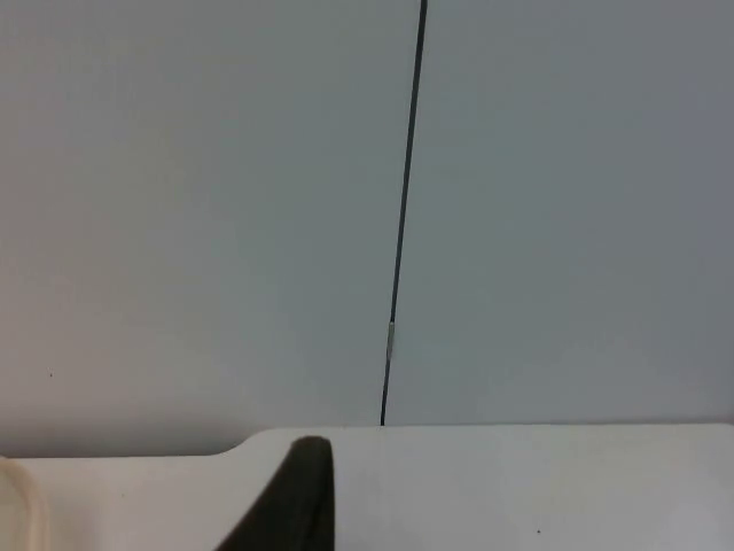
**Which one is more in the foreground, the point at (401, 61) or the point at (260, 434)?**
the point at (401, 61)

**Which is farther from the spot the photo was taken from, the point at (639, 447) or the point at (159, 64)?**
the point at (639, 447)

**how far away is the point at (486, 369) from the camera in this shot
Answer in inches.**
24.8 inches

